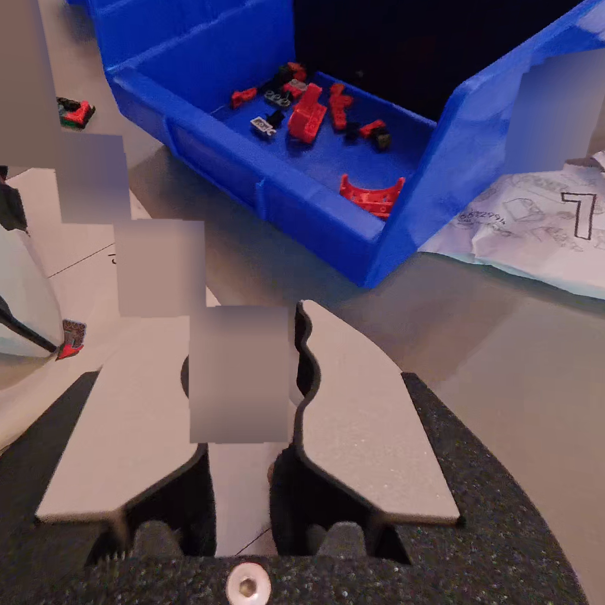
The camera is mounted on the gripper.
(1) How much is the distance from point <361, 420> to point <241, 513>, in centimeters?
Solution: 8.8 cm
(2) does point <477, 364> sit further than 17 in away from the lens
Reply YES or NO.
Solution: NO
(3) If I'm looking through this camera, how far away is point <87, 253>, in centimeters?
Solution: 20.7 cm
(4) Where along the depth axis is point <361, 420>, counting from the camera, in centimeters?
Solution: 8.0 cm
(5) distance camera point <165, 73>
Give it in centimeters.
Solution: 24.1 cm
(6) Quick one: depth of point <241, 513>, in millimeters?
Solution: 136 mm
